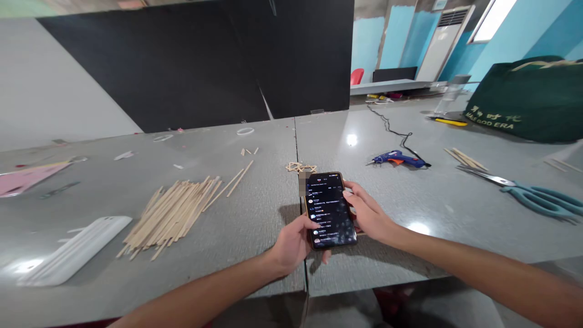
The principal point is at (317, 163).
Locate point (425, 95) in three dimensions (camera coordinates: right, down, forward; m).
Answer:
(0.720, -0.598, 0.985)

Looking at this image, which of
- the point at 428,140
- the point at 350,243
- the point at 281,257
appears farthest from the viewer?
the point at 428,140

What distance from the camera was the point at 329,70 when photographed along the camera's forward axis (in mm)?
702

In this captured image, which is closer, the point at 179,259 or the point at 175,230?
the point at 179,259

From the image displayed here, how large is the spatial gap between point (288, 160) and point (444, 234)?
0.46m

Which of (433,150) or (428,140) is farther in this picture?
(428,140)

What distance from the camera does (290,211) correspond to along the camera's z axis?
351 millimetres

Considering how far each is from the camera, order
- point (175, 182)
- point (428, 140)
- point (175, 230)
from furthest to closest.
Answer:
point (428, 140)
point (175, 182)
point (175, 230)

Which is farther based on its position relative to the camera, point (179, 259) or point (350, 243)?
point (179, 259)

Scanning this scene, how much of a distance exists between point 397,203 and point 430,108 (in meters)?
0.81

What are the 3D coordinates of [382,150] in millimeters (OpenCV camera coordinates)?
(226, -57, 516)

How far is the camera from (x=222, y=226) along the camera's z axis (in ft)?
1.10

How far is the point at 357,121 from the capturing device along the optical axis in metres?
0.73

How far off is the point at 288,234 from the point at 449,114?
95.6 centimetres

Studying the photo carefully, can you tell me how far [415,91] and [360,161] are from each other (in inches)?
39.81

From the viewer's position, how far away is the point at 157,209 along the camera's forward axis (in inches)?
14.80

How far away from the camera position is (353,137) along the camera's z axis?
609mm

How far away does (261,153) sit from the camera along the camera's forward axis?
57.0 centimetres

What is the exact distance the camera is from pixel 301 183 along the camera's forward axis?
0.29 meters

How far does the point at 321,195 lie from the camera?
273 mm

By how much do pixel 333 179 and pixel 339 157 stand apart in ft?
0.78

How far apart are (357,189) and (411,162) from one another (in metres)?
0.26

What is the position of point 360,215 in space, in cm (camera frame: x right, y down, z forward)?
(6.7, 10.9, 23.3)
